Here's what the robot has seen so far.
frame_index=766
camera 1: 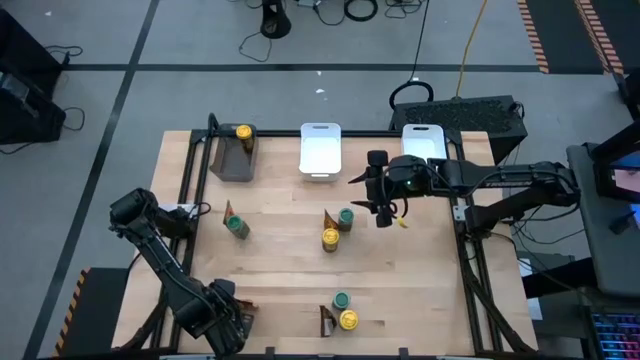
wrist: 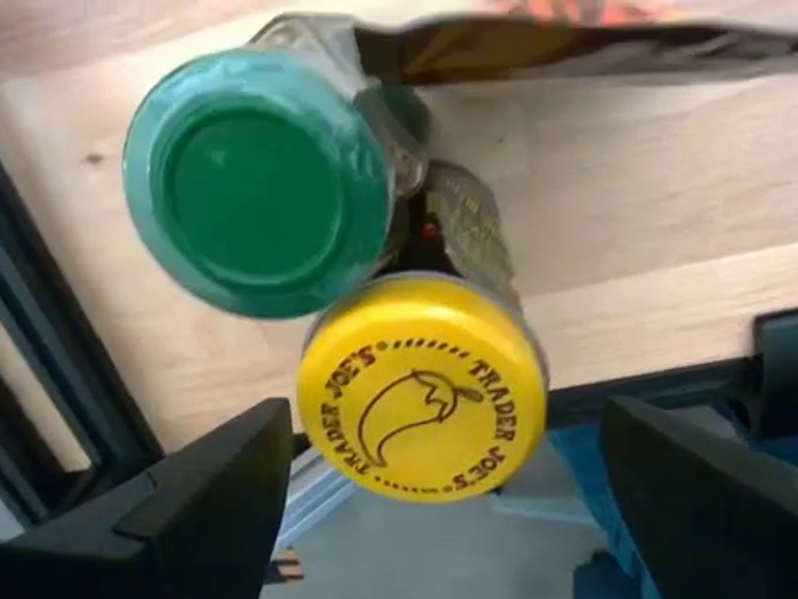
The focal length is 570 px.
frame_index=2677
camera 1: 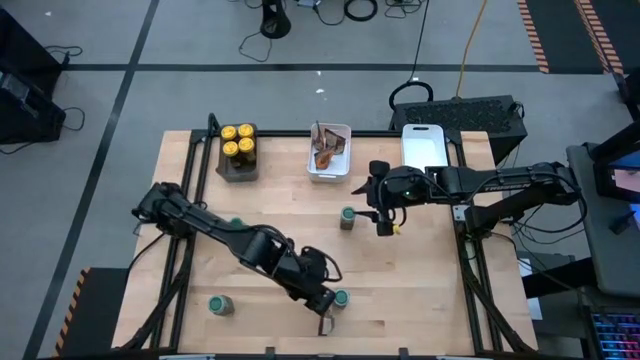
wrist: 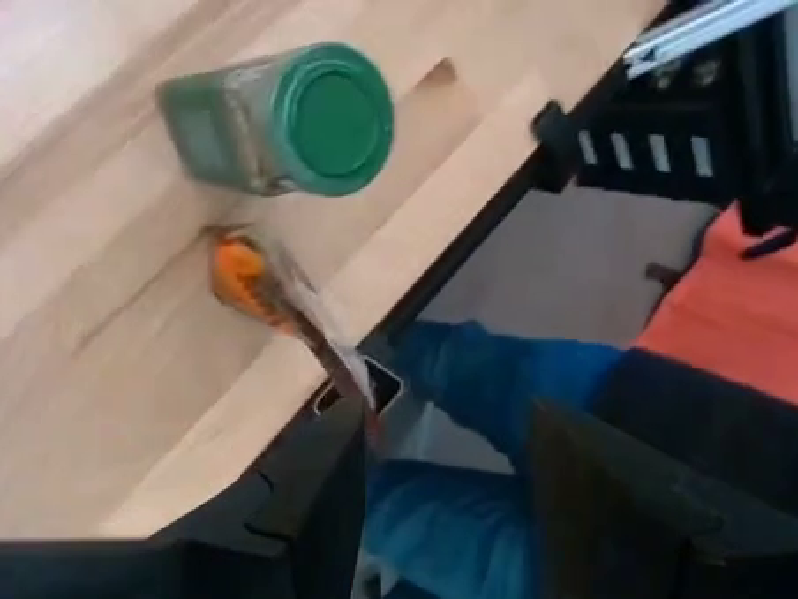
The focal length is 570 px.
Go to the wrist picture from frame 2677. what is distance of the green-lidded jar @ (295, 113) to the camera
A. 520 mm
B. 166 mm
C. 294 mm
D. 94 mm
B.

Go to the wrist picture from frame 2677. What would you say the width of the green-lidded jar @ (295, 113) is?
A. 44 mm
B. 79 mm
A.

